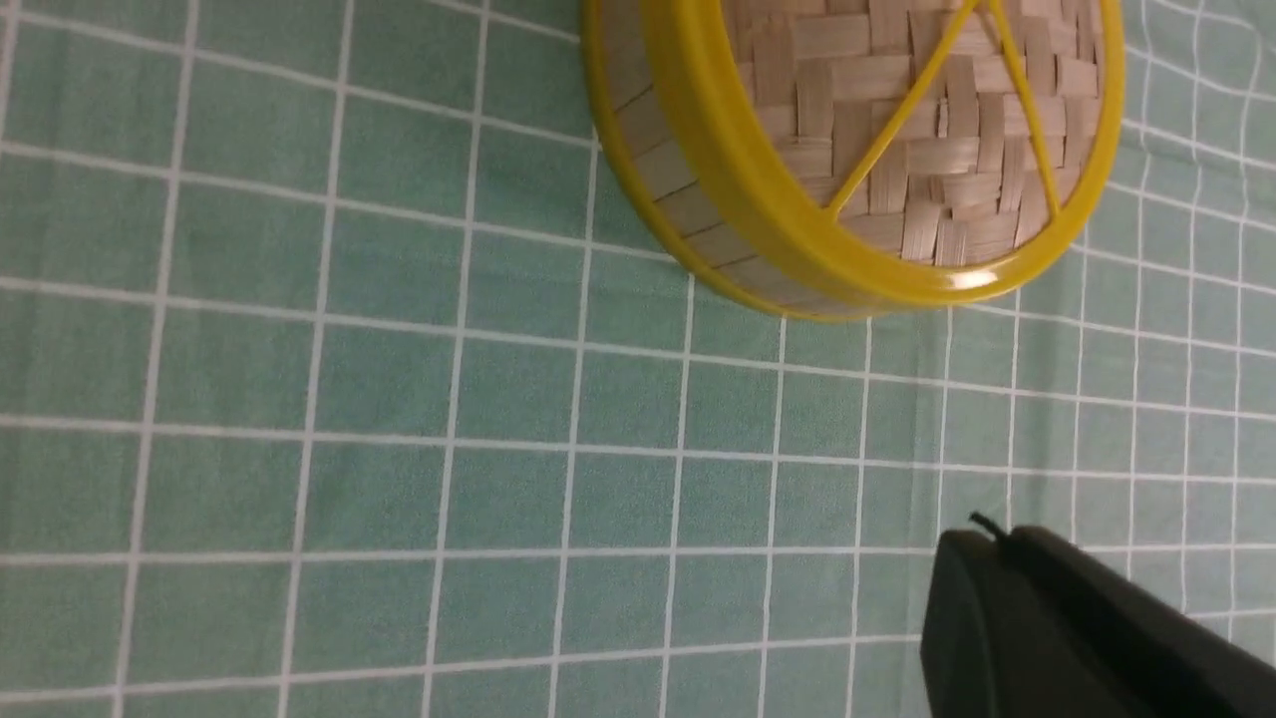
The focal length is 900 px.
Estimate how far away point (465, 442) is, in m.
0.33
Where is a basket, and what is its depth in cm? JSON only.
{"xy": [861, 143], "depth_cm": 30.2}
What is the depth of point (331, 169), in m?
0.31
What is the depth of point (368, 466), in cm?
31.1
